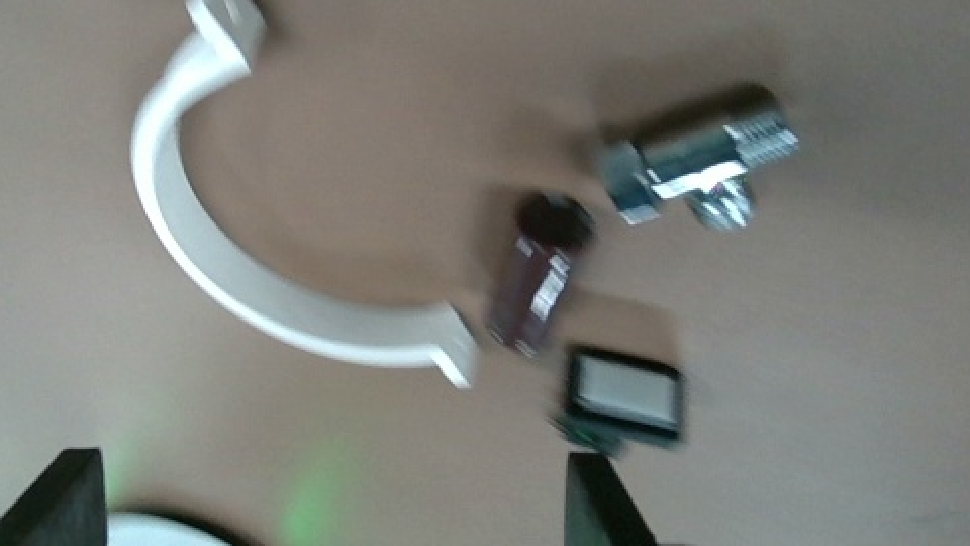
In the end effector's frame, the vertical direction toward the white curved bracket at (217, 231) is up.
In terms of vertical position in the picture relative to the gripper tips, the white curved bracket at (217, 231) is further up.
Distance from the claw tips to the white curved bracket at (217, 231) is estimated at 20 cm.
